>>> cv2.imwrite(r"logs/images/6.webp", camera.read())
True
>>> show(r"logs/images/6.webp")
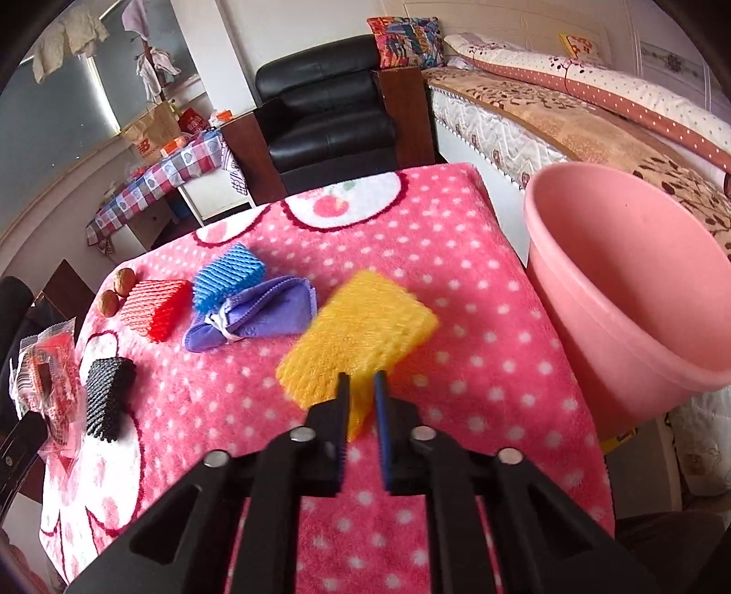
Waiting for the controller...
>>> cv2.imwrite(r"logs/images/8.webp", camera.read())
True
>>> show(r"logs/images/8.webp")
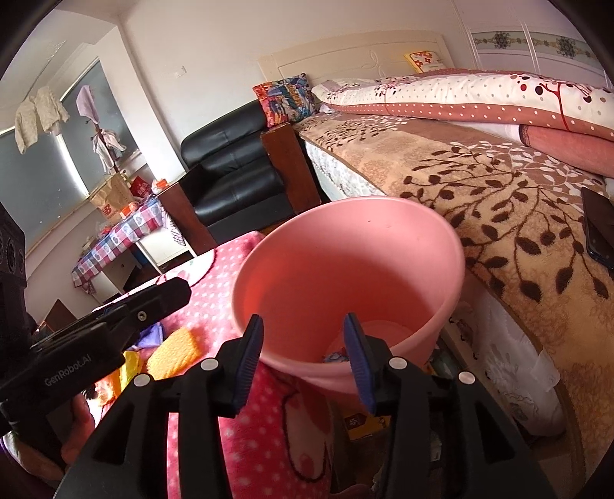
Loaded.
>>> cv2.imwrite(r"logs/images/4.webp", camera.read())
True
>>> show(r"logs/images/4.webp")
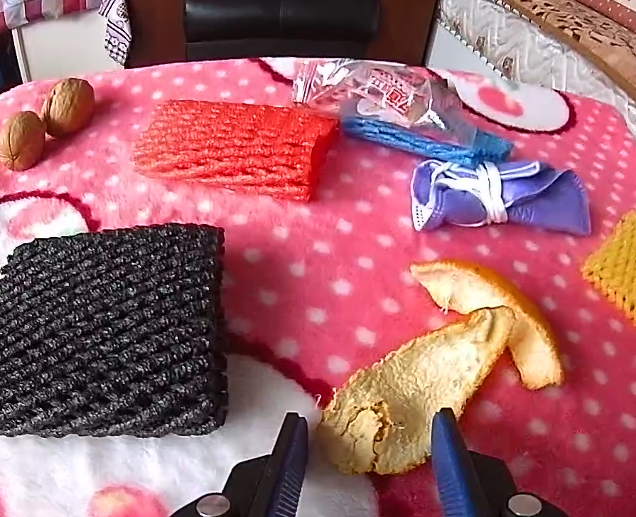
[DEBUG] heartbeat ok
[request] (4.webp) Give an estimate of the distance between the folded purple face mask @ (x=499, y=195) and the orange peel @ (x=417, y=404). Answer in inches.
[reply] 4.3 inches
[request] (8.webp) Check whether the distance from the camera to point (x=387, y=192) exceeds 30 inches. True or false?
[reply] false
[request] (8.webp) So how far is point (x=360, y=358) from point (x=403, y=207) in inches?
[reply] 8.3 inches
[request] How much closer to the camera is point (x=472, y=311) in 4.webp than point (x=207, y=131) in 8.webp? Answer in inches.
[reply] 54.8 inches
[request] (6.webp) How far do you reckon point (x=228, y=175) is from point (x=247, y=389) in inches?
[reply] 54.8 inches
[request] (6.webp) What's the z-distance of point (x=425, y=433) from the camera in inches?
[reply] 3.1 inches
